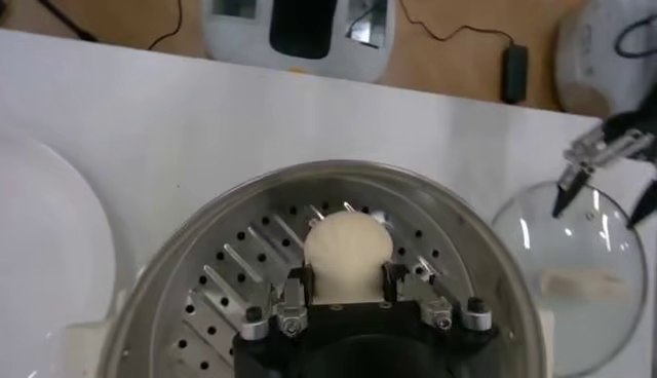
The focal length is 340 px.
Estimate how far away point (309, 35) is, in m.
0.893
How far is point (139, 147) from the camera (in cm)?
39.1
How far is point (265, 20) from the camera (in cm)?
89.0
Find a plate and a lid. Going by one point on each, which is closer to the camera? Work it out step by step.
Plate: at (58, 267), depth: about 37.0 cm
Lid: at (578, 252), depth: about 49.0 cm
Comparison: 37.0 < 49.0
Closer to the camera: plate
